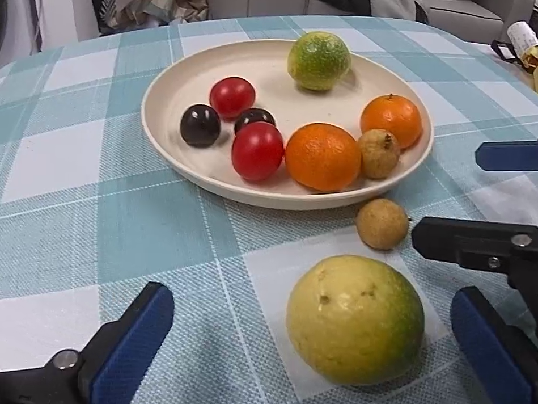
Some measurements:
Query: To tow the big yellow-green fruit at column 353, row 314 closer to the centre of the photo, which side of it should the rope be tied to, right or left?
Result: left
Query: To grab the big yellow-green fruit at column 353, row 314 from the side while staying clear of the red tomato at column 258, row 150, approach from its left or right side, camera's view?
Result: right
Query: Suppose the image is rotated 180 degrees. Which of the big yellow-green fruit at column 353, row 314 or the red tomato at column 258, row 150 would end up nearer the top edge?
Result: the big yellow-green fruit
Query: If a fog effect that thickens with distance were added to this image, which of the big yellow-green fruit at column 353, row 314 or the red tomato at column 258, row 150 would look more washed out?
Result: the red tomato
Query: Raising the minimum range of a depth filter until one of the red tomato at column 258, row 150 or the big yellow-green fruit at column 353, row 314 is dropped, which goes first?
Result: the big yellow-green fruit
